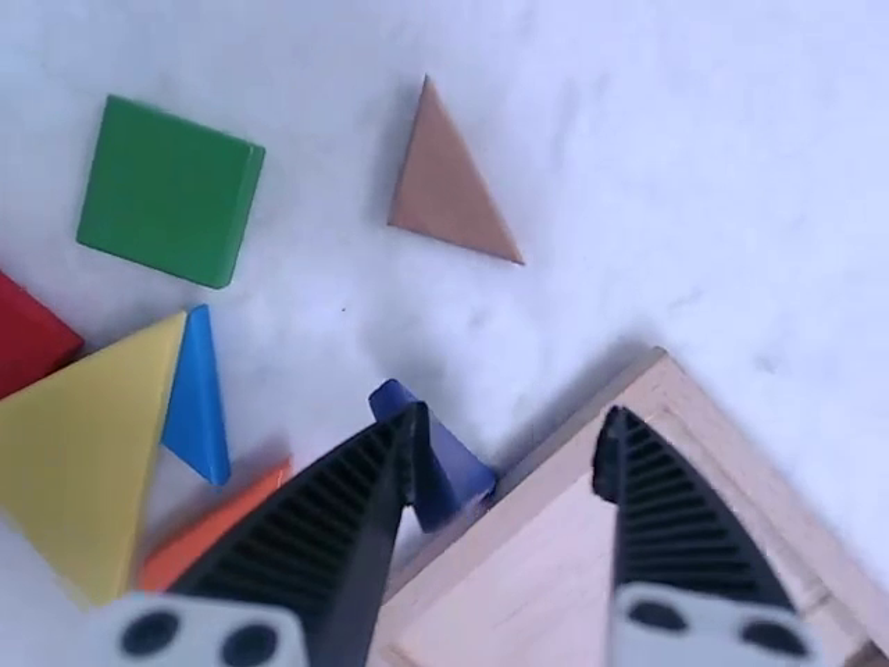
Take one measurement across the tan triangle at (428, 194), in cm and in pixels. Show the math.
True span ≈ 2.3 cm
Edge pixels: (388, 215), (477, 169)
Apparent span = √((477 − 388)² + (215 − 169)²) = 100 px
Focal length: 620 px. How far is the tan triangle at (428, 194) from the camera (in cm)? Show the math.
Depth = focal length × true span / apparent span = 620 × 2.3 / 100 = 14.3 cm
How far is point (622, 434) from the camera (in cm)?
11.4
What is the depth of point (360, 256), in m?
0.152
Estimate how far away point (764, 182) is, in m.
0.150
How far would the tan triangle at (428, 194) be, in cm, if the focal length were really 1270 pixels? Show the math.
Depth = focal length × true span / apparent span = 1270 × 2.3 / 100 = 29.2 cm
